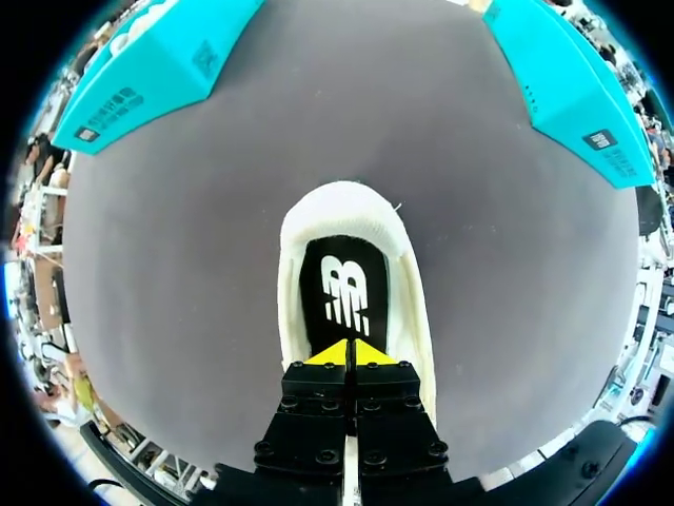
how far is it the point at (x=435, y=108) to the point at (x=315, y=369)
Use cm.
Answer:
24.5
closer to camera: the point at (x=315, y=369) or the point at (x=435, y=108)?
Answer:
point at (x=315, y=369)
The point at (x=215, y=295) closer than 40 cm to the lens? Yes or no?
Answer:
Yes.
